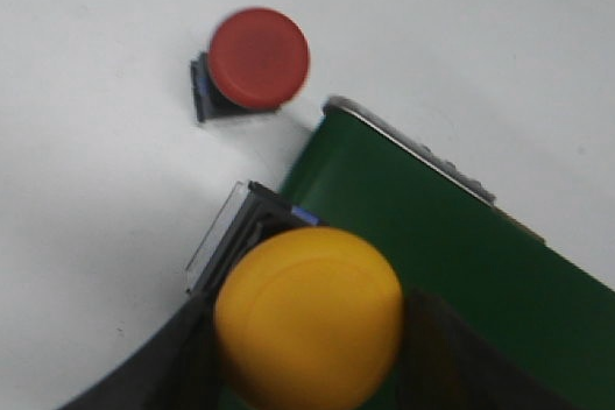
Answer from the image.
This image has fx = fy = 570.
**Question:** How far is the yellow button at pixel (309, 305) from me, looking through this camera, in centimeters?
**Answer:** The depth is 11.6 cm.

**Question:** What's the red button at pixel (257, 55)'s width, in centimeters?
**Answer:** Maybe 3.7 cm.

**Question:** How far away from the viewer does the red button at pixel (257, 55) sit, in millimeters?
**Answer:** Close to 211 mm.

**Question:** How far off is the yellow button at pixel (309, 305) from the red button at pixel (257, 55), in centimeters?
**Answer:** Approximately 12.2 cm.

